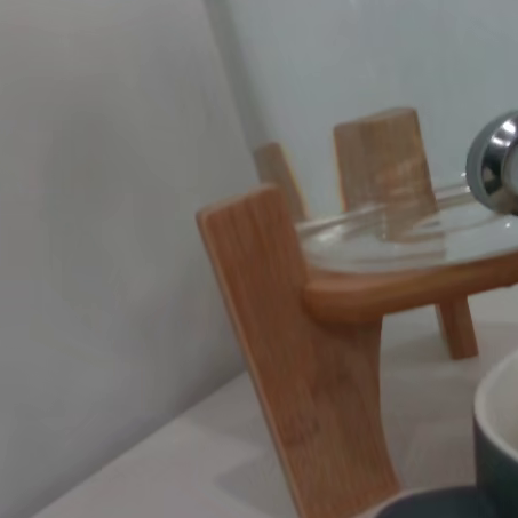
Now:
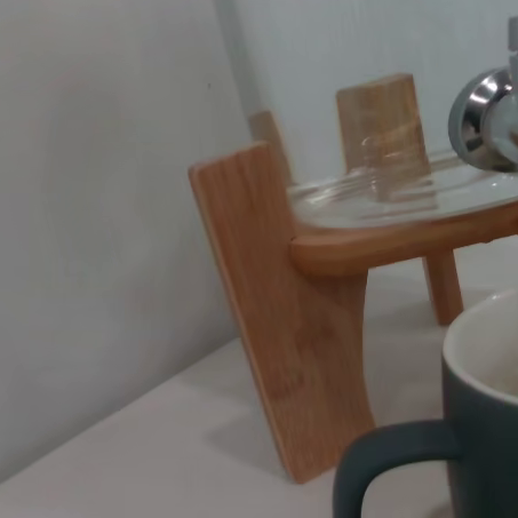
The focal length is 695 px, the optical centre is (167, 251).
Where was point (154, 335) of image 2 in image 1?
[161, 372]
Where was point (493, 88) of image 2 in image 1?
[512, 131]
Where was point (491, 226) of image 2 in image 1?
[512, 271]
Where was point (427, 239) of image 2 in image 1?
[445, 285]
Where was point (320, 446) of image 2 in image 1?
[338, 495]
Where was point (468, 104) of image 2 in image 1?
[488, 147]
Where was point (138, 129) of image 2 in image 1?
[141, 163]
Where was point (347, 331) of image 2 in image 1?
[362, 375]
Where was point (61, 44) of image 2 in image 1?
[61, 80]
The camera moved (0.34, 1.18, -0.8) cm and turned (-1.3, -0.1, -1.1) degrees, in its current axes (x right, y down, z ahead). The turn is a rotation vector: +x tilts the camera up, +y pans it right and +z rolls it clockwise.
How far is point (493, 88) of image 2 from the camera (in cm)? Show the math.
Same point in image 1: (512, 131)
Lens distortion: small
With the camera's turn undone = (512, 131) rotated by (1.3, 0.1, 1.1) degrees = (517, 121)
Disparity in y = 121 - 88 = 33 px
Pixels from centre = 121 - 251 = -130 px
Depth = (focal length × move down - pixels from centre × move ahead) / disparity = (695 × 1.18 - (-130) × (-0.8)) / 33 = (820.1 - 104) / 33 = 716.1 / 33 = 21.7 cm
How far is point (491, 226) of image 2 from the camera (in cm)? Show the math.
Same point in image 1: (512, 271)
Lens distortion: small
With the camera's turn undone = (512, 271) rotated by (1.3, 0.1, 1.1) degrees = (513, 262)
Disparity in y = 262 - 226 = 36 px
Pixels from centre = 262 - 251 = 11 px
Depth = (focal length × move down - pixels from centre × move ahead) / disparity = (695 × 1.18 - 11 × (-0.8)) / 36 = (820.1 - (-8.8)) / 36 = 828.9 / 36 = 23.0 cm
